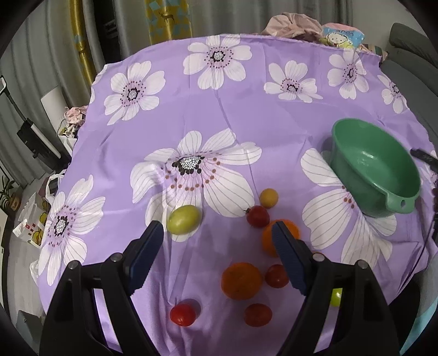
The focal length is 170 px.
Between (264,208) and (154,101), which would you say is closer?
(264,208)

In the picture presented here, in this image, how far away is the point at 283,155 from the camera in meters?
0.270

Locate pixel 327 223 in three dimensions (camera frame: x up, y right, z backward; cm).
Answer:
(-6.1, 15.0, -19.4)

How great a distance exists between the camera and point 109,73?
451 millimetres

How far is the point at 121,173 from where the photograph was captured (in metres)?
0.305

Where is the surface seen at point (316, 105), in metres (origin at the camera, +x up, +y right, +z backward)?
(0.236, 0.311, -0.439)

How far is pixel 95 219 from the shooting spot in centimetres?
23.7

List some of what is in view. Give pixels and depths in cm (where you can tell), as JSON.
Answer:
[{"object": "purple cloth", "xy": [246, 115], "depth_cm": 40.7}, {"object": "small yellow fruit", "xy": [268, 198], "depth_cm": 22.4}, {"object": "green bowl", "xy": [375, 164]}, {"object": "green fruit", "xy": [184, 219], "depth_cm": 20.4}]

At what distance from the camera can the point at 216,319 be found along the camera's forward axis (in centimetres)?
13.8

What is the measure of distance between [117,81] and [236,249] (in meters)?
0.656

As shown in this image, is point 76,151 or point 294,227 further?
point 76,151

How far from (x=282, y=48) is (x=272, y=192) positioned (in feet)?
1.942

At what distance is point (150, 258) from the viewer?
8.3 centimetres

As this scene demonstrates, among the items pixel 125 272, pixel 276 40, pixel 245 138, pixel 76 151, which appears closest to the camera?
pixel 125 272

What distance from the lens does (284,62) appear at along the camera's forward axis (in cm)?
50.2

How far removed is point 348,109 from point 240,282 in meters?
0.653

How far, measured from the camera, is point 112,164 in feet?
1.065

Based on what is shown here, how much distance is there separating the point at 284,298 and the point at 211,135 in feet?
1.072
